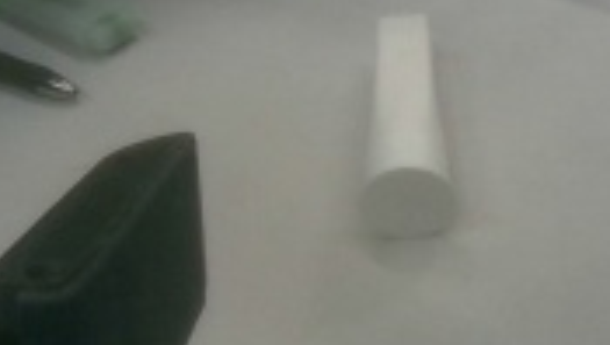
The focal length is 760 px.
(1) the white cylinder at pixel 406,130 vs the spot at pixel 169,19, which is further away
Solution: The spot at pixel 169,19, I'd say.
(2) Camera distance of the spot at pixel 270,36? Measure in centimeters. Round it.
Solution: Roughly 31cm from the viewpoint.
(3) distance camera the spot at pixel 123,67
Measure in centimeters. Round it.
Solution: The spot at pixel 123,67 sits about 31cm away.
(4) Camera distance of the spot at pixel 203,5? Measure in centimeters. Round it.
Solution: 34cm, roughly.
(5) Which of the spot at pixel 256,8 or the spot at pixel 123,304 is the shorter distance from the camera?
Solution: The spot at pixel 123,304 sits closer.
